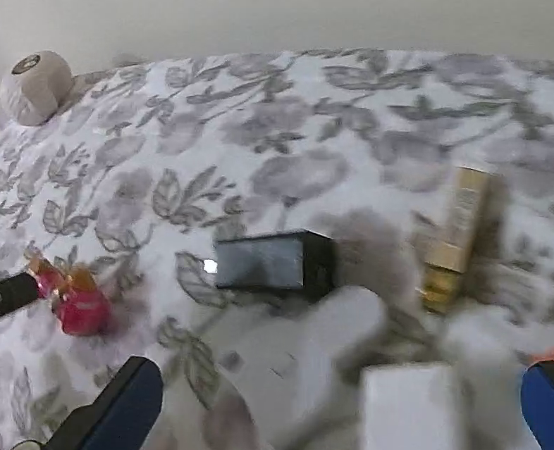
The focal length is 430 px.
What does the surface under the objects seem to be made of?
It seems to be covered in printed fabric.
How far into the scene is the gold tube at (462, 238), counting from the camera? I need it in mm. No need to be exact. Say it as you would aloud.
One hundred ninety-one millimetres.
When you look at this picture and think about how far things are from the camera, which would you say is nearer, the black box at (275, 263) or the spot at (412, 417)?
The spot at (412, 417).
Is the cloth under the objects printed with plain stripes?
No, it has a floral print with leaves and flowers.
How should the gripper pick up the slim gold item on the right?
Grip gently across its narrow sides.
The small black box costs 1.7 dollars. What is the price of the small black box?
1.7 dollars
